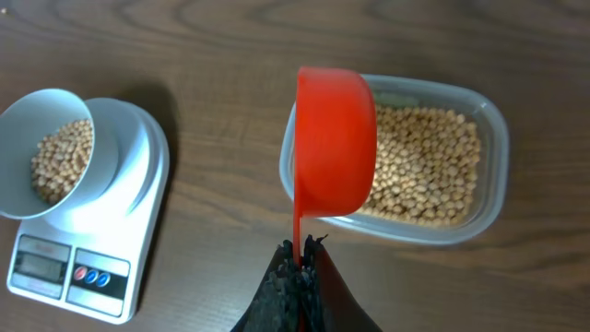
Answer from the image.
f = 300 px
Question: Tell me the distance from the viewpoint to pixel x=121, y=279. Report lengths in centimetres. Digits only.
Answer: 29.0

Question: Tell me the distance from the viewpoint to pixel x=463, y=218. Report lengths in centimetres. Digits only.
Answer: 21.6

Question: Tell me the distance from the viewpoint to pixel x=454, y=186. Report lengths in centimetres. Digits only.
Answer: 23.0

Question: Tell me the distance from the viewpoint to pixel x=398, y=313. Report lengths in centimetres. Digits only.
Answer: 26.0

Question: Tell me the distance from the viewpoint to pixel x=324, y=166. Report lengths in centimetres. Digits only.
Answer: 9.4

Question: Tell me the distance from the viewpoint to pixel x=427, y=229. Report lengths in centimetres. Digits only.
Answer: 20.7

